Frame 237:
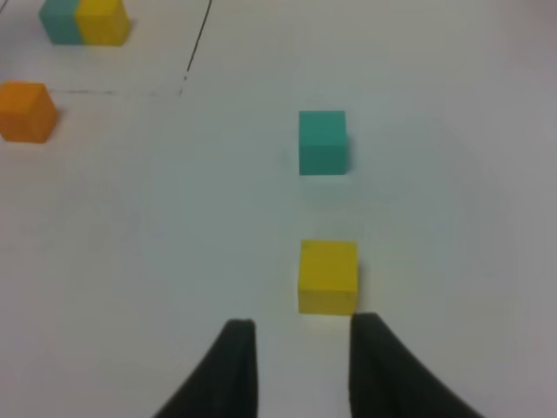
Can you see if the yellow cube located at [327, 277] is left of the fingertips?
no
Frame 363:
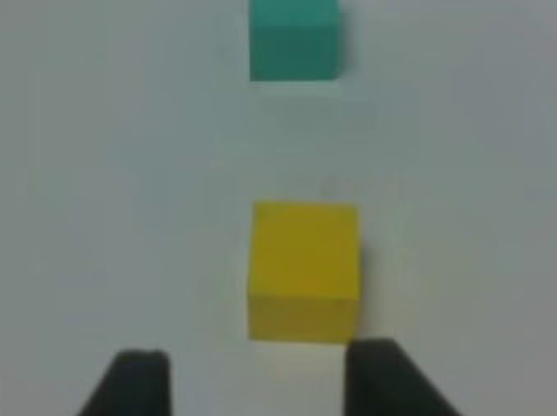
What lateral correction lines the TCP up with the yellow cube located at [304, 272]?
I'd say 3.0 centimeters to the right.
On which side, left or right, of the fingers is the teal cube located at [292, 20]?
Right!
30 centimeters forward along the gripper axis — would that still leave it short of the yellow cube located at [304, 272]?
no
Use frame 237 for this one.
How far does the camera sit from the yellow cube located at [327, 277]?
Maybe 34.2 centimeters.
